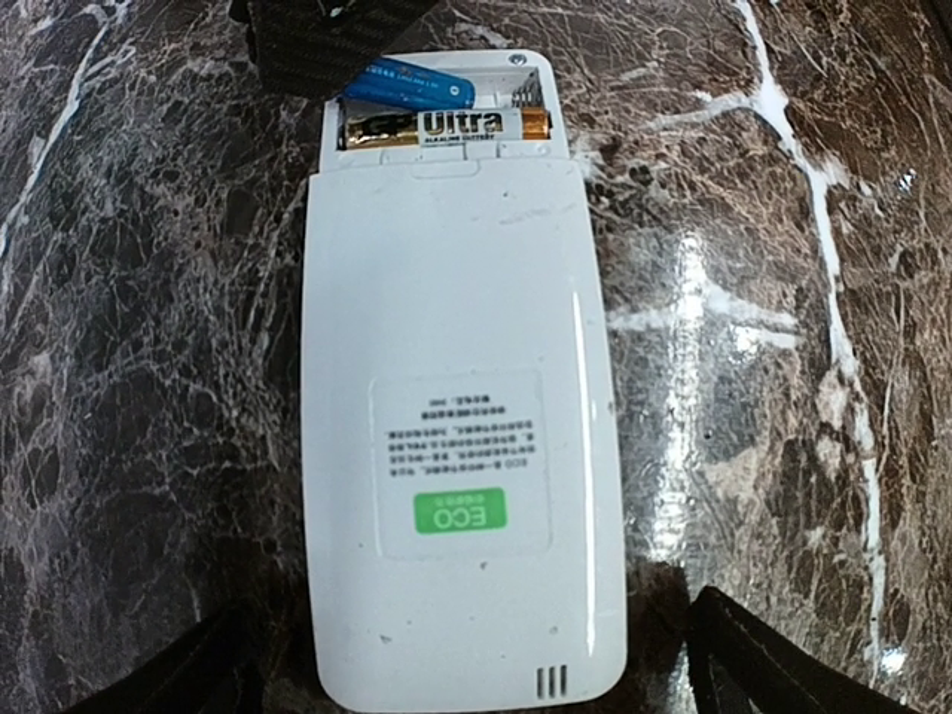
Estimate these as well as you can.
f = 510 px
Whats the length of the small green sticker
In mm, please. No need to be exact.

About 15 millimeters.

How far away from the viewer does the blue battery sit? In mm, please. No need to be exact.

Roughly 95 millimeters.

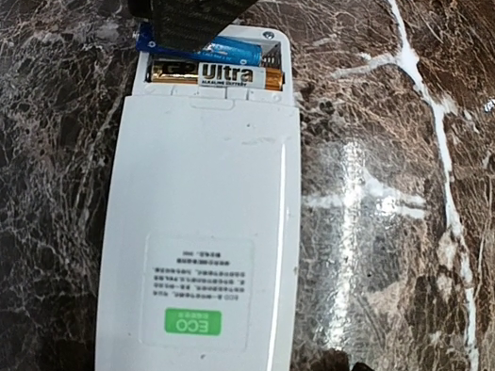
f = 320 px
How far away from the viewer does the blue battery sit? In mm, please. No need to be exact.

Roughly 96 millimeters.

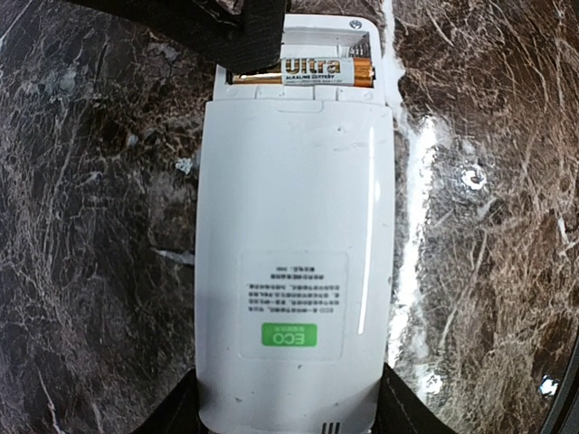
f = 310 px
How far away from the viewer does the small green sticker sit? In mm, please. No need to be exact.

Roughly 79 millimeters.

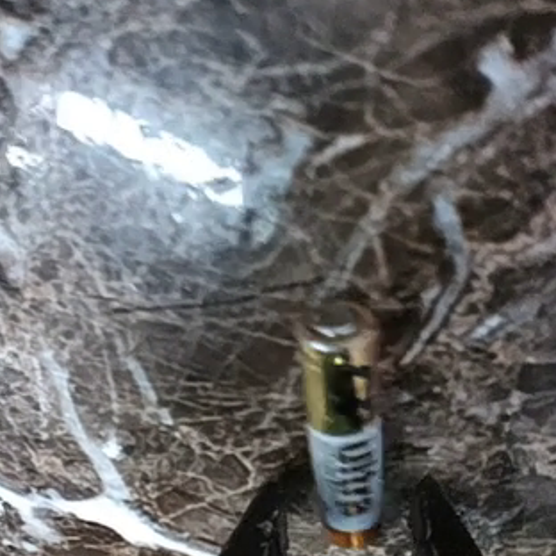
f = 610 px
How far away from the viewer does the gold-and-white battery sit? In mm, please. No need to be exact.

Roughly 80 millimeters.

